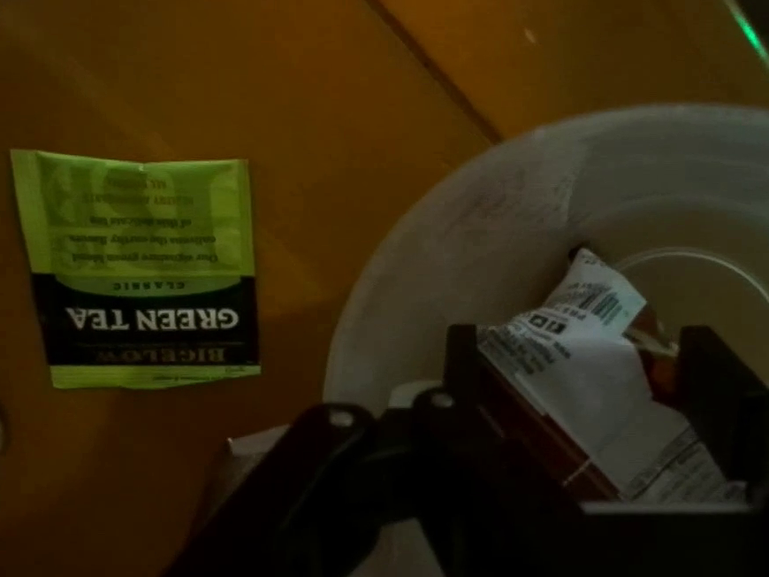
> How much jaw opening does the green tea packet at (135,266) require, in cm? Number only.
6.7
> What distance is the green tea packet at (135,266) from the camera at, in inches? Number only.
8.0
